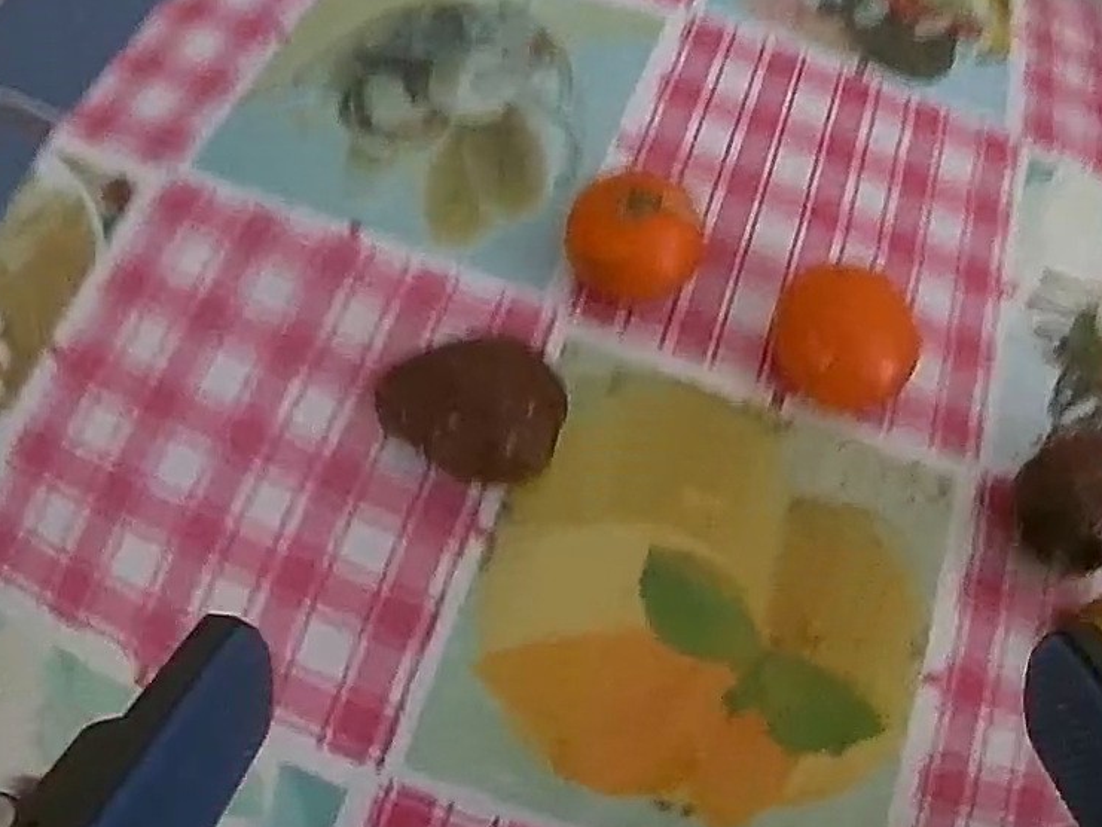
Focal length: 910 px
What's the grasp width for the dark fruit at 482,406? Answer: Approximately 0.045 m.
